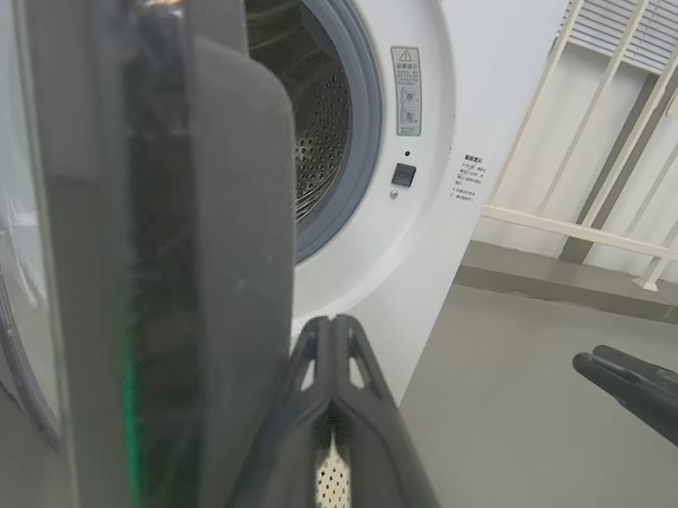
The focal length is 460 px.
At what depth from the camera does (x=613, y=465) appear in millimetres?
898

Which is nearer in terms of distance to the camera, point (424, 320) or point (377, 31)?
point (377, 31)

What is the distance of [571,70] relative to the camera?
1528 millimetres

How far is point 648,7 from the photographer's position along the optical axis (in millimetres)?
1428

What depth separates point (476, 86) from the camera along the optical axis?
45.1cm

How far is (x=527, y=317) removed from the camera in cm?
144.7

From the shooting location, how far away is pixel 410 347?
0.573 metres

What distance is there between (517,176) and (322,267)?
133.1cm

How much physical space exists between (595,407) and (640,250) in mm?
938

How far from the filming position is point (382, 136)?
47.8cm

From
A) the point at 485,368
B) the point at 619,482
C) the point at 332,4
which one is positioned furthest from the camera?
the point at 485,368

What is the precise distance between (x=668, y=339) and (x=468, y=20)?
1.614m

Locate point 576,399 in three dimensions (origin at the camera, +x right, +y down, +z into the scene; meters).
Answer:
(0.578, 0.359, 1.090)

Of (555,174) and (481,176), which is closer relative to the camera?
(481,176)

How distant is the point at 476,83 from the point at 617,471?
2.817 feet

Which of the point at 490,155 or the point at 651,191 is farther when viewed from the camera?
the point at 651,191

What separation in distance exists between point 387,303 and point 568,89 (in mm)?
1372

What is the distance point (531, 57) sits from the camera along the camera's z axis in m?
0.448

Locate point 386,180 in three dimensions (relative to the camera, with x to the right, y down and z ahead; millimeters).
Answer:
(51, -76, 497)

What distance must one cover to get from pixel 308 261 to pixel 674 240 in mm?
1780

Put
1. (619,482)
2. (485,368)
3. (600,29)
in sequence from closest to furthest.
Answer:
1. (619,482)
2. (485,368)
3. (600,29)

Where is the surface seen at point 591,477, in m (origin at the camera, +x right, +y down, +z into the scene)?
(0.490, 0.435, 0.851)

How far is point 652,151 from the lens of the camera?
64.12 inches
